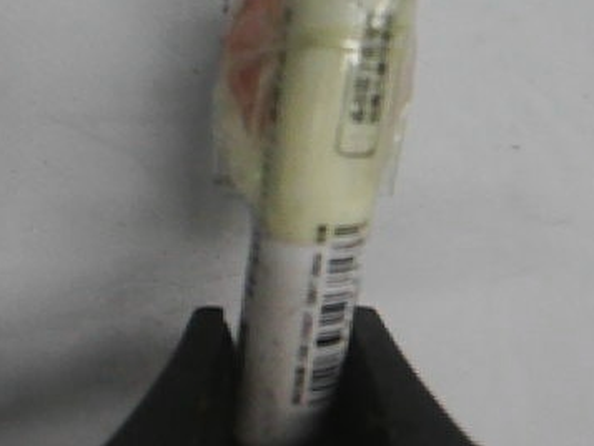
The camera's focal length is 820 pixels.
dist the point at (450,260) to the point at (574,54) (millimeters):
48
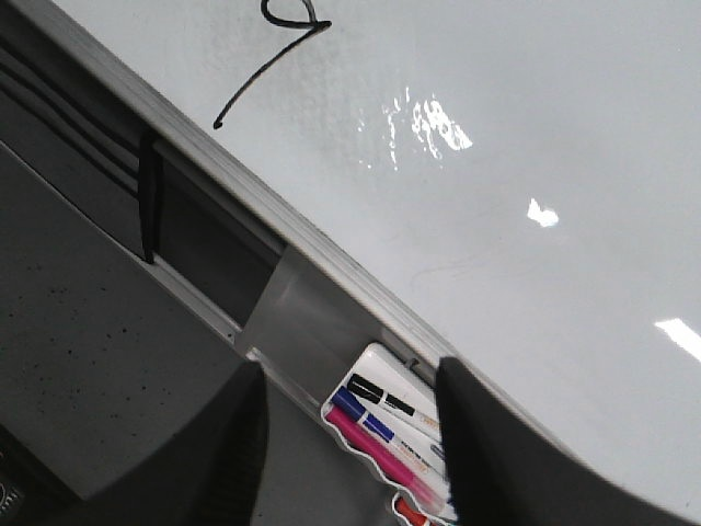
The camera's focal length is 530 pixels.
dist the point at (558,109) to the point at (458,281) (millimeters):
113
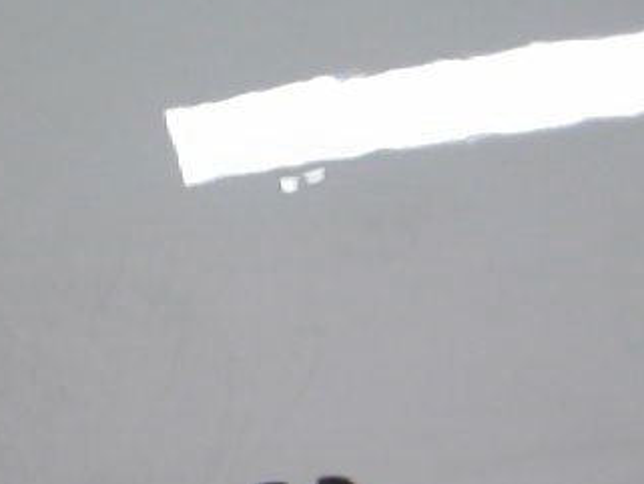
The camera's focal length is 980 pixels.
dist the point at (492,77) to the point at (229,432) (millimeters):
145
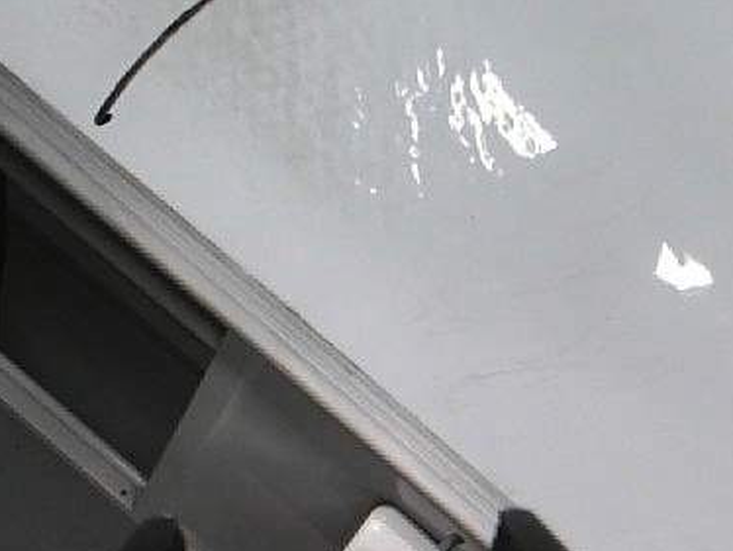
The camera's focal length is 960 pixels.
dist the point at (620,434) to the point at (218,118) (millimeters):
176
